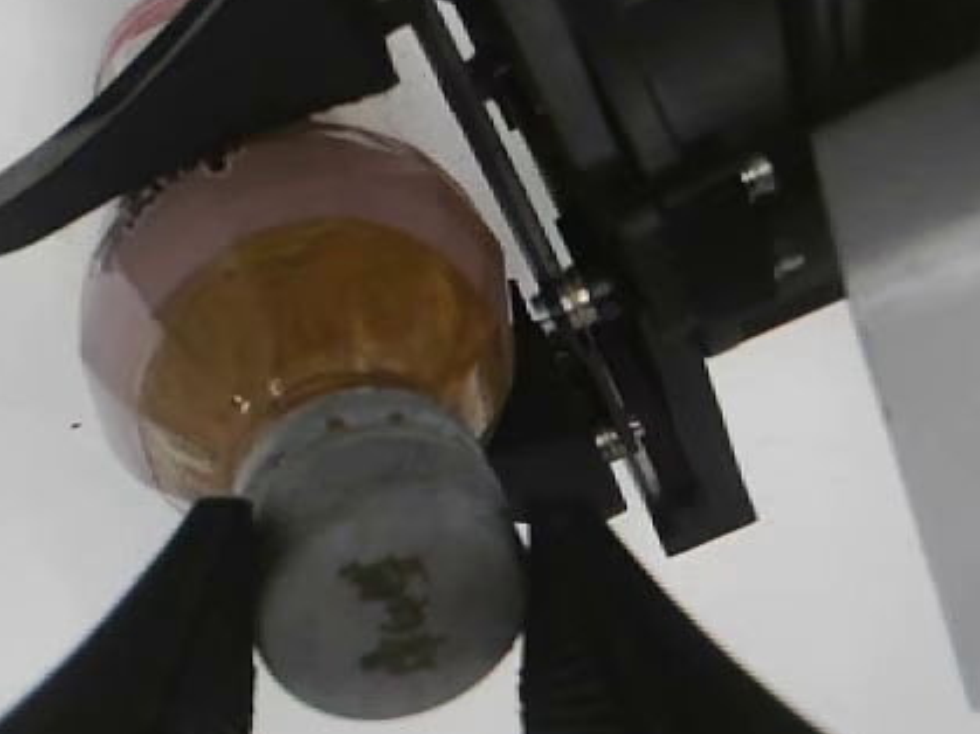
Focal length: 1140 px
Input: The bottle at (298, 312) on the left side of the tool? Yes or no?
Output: yes
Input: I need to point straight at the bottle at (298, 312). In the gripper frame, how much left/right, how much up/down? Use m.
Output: Move 0.011 m to the left and 0.021 m up.
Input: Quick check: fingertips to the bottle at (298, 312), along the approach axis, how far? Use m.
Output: Roughly 0.028 m.
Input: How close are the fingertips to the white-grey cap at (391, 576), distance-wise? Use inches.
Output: Around 0.4 in, I'd say.
